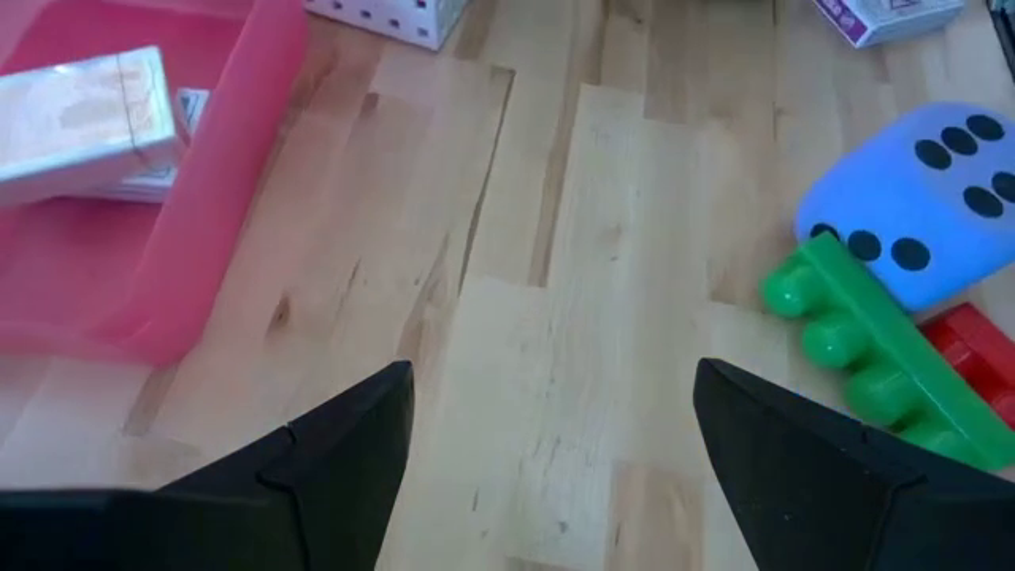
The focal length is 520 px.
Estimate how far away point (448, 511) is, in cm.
22.3
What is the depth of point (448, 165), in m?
0.302
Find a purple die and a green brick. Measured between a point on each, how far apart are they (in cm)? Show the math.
Purple die: at (914, 197), depth ≈ 22.8 cm
Green brick: at (911, 397), depth ≈ 23.7 cm
Gap in the image plane ≈ 9.2 cm
Depth gap = 23.7 - 22.8 = 0.9 cm
Total distance = √(gap in the image plane² + depth gap²) = √(9.2² + 0.9²) = 9.2 cm
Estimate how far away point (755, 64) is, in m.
0.364
